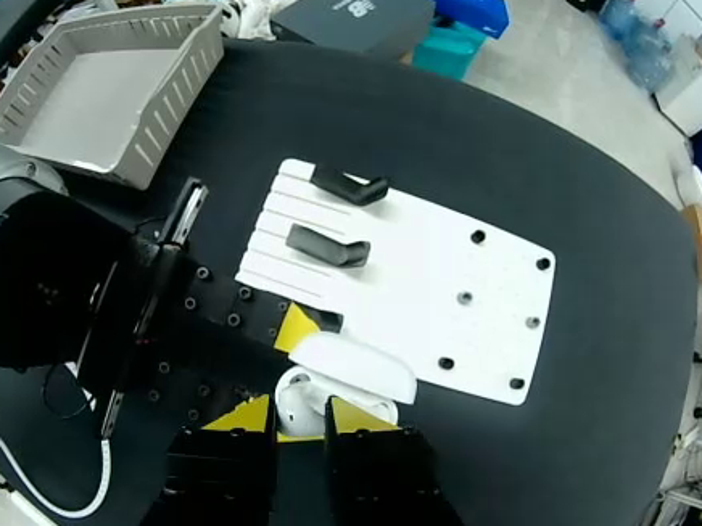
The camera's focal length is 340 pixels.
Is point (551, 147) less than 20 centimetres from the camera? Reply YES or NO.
NO
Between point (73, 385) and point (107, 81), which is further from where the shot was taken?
point (107, 81)
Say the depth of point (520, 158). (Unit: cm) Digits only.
34.9
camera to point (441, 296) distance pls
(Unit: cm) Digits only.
29.8
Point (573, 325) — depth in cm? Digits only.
31.0
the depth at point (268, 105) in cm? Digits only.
34.2
